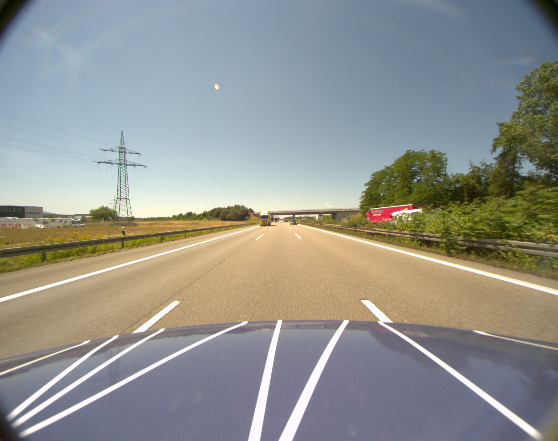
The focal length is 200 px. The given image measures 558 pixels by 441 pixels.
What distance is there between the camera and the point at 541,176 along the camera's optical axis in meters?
35.3

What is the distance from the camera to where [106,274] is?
6812 millimetres

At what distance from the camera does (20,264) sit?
9255 millimetres

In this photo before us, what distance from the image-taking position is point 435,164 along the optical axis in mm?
42186

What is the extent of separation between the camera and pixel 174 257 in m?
9.26

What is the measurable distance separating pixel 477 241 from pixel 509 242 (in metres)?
0.78

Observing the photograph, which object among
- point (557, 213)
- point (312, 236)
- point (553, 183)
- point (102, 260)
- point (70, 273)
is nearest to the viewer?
point (557, 213)

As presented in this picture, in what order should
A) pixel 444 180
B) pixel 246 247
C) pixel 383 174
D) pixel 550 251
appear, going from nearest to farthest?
pixel 550 251 → pixel 246 247 → pixel 444 180 → pixel 383 174

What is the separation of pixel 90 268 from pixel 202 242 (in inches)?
321

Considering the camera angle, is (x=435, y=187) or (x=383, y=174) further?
(x=383, y=174)

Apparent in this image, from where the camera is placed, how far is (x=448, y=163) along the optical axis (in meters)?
46.8

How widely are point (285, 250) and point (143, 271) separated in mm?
6126

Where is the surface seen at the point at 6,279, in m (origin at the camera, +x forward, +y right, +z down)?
(6.39, -8.93, 1.84)

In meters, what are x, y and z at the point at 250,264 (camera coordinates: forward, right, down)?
(7.40, -1.11, 1.58)

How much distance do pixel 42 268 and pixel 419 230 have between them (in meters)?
16.2

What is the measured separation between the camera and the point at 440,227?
8006 millimetres

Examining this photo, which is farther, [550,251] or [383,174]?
[383,174]

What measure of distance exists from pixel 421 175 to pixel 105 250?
205 ft

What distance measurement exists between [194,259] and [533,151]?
149ft

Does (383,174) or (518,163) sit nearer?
(518,163)

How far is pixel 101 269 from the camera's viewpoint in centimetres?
724

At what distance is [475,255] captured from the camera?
7030 millimetres

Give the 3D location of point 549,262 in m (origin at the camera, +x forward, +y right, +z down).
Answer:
(4.70, 6.47, 0.95)
